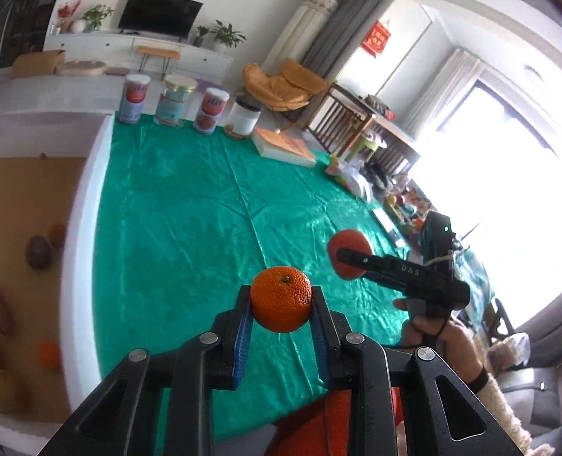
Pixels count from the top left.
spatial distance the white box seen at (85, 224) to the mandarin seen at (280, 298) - 25.5 cm.
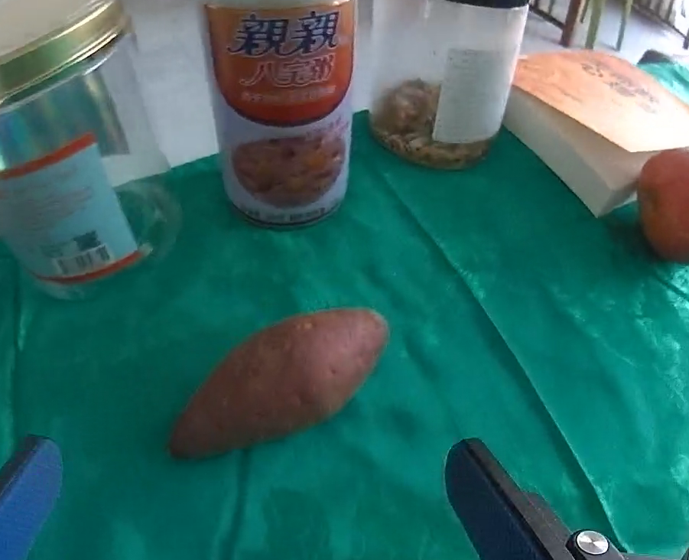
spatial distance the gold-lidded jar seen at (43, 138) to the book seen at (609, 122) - 30.6 cm.
